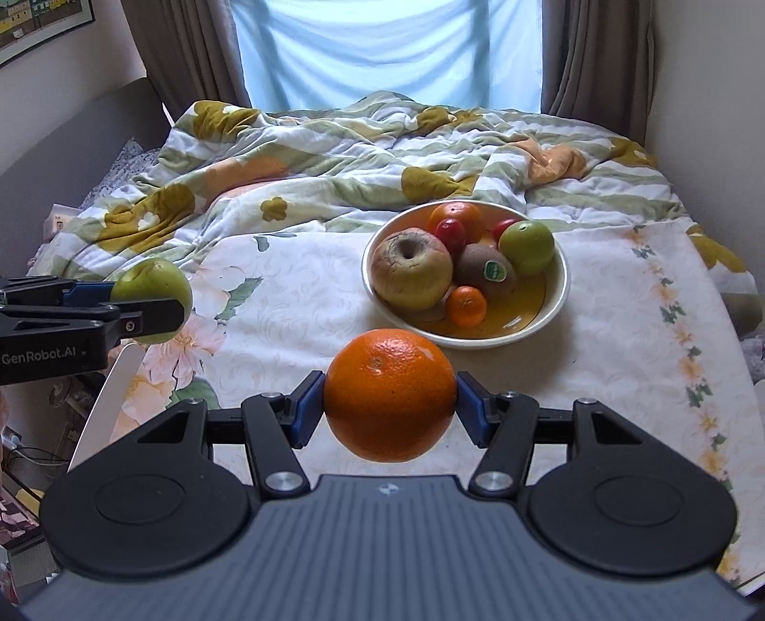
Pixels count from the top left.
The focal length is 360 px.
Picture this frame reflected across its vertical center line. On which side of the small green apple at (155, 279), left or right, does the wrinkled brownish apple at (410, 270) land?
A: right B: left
B: left
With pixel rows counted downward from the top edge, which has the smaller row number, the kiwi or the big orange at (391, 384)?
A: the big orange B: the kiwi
B: the kiwi
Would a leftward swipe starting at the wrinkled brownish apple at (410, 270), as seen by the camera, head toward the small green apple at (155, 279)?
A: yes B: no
A: yes
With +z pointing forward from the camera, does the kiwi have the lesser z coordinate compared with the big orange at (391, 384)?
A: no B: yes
A: no
